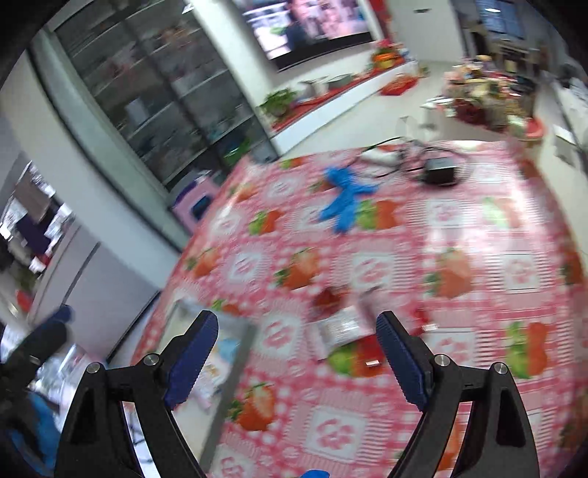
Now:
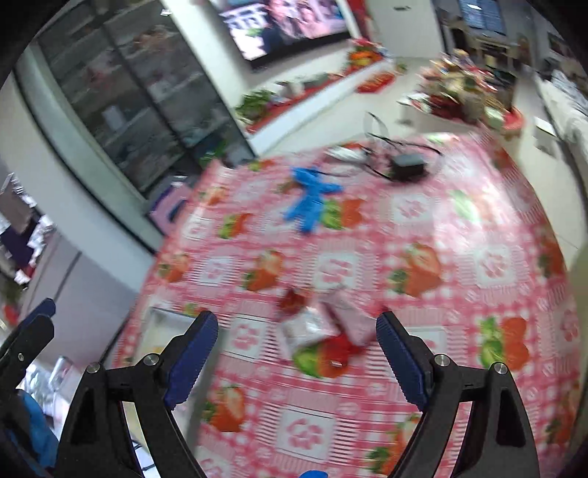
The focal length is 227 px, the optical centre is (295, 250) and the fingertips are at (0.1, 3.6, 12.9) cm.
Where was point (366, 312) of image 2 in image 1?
[401, 312]
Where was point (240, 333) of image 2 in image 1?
[272, 331]
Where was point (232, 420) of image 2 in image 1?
[259, 418]
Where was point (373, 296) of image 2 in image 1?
[408, 297]
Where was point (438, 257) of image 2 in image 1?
[469, 262]
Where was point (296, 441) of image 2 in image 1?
[326, 440]
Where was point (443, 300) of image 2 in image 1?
[473, 304]
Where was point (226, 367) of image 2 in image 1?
[255, 365]
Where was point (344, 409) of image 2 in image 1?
[377, 409]
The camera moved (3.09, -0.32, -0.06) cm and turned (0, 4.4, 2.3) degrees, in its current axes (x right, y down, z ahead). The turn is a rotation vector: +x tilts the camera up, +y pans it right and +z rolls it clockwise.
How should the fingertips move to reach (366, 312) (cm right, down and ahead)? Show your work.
Match in image 1: (401, 312)
Lens distortion: too large to triangulate
Estimated depth ≈ 29.1 cm
Right of the camera ≈ 9.6 cm
Down from the camera ≈ 8.3 cm
From the fingertips = (right, down, depth) − fingertips = (9.6, 8.3, 29.1) − (0.1, 3.6, 12.9) = (9.5, 4.7, 16.2) cm
Between the fingers? no
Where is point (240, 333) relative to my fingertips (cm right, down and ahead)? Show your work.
Match in image 1: (272, 331)
Lens distortion: too large to triangulate
Estimated depth ≈ 34.1 cm
Right of the camera ≈ -8.8 cm
Down from the camera ≈ 13.3 cm
From the fingertips = (right, down, depth) − fingertips = (-8.8, 13.3, 34.1) − (0.1, 3.6, 12.9) = (-8.9, 9.7, 21.2) cm
Between the fingers? no
